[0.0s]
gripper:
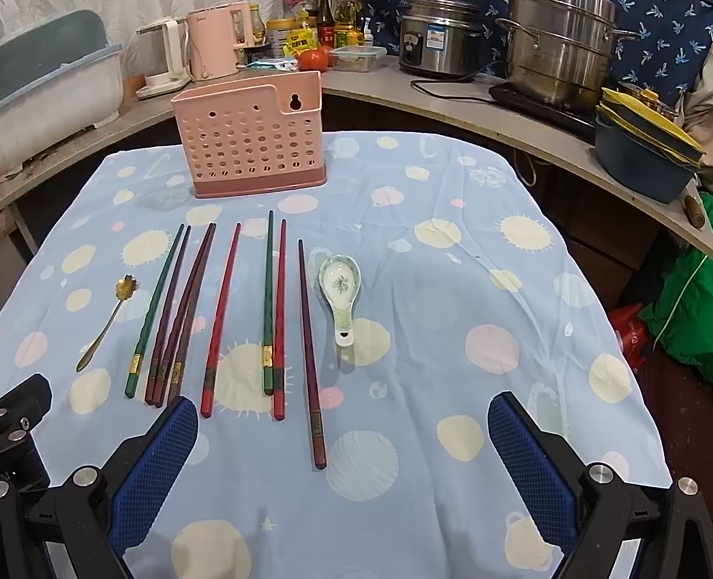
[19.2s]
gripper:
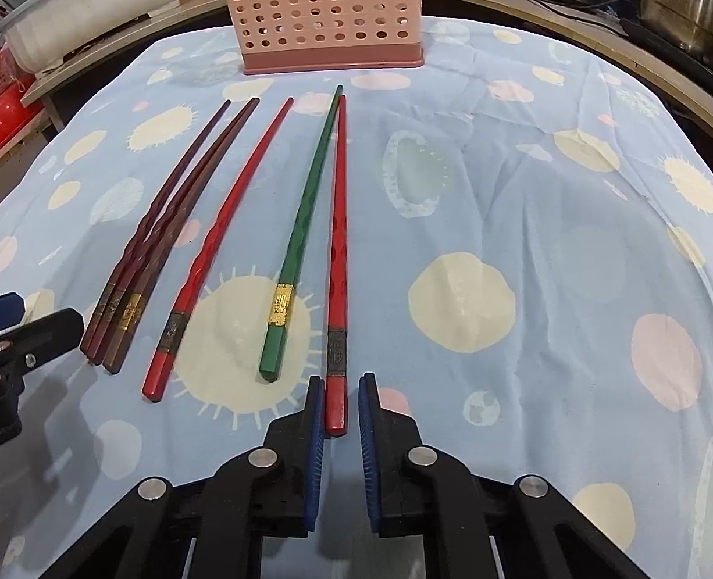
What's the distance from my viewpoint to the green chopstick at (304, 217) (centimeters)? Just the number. 17.5
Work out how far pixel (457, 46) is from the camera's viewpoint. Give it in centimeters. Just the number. 31.2
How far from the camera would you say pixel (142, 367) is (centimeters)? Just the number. 13.3
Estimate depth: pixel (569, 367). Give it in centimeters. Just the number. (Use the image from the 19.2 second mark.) 12.2
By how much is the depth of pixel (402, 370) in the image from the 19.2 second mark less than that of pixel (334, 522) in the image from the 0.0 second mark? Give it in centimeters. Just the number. 5.3
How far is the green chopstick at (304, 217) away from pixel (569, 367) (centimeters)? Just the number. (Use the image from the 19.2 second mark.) 13.8
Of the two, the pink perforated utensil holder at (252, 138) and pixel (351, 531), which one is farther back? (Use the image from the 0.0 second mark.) pink perforated utensil holder at (252, 138)
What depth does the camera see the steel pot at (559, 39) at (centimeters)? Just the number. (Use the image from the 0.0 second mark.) 55.0
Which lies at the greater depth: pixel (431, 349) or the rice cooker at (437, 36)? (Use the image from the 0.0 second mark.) rice cooker at (437, 36)
